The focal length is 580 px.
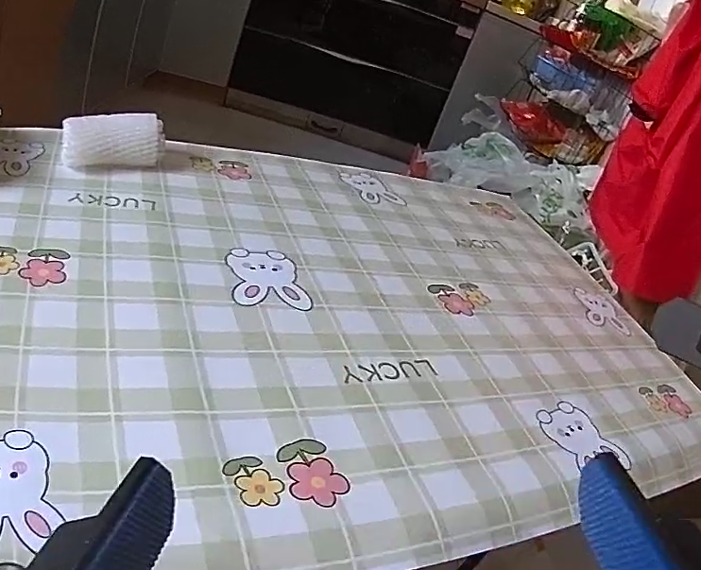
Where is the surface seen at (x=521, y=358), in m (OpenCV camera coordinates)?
(0.171, 0.073, 0.563)

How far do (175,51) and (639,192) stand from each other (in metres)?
1.921

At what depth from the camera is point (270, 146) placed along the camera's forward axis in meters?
2.169

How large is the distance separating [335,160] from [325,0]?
664 mm

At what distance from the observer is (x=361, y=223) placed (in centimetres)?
69.6

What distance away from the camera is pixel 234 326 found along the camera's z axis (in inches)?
18.27

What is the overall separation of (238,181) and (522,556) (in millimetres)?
815

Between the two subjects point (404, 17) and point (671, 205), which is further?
point (404, 17)

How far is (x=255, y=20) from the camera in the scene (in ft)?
7.194

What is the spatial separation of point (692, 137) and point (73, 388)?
3.507 ft

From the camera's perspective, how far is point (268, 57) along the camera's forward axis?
228.1 cm

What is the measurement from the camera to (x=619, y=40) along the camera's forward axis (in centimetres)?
161.5

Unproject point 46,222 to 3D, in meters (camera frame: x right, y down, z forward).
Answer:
(-0.287, -0.060, 0.496)

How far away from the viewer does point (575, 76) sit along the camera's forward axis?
167.2 cm

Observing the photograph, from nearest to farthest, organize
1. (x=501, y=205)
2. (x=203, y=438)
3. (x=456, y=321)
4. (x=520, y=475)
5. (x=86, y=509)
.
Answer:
(x=86, y=509), (x=203, y=438), (x=520, y=475), (x=456, y=321), (x=501, y=205)

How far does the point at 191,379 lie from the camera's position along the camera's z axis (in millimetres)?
401

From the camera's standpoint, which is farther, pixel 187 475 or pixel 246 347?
pixel 246 347

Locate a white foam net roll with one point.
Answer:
(111, 140)
